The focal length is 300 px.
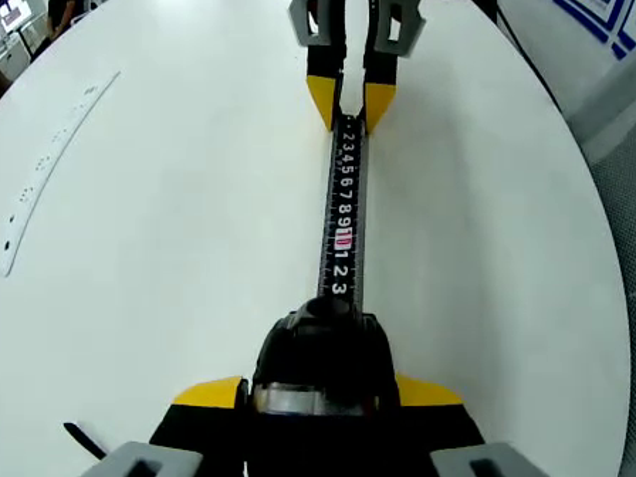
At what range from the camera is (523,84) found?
0.278 meters

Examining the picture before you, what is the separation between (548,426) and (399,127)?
0.253m

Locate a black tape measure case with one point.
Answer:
(318,386)

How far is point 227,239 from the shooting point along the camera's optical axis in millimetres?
184

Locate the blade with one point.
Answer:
(342, 205)

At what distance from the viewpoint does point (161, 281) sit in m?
0.171

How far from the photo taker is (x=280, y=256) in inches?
7.01

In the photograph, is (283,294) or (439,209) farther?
(439,209)

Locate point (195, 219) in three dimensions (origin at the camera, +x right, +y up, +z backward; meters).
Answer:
(-0.083, 0.013, -0.191)

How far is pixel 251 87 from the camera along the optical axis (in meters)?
0.257

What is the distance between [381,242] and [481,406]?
4.70 inches

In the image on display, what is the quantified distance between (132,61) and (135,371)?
41.0 cm

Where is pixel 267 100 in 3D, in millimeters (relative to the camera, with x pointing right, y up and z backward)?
(-46, 124, -246)

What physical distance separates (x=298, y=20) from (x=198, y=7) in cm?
43.8

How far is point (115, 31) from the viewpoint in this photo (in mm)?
411

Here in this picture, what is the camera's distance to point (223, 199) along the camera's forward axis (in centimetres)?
19.8

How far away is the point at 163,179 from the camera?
0.208 m

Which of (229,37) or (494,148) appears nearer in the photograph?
(494,148)

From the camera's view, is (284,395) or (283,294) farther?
(283,294)
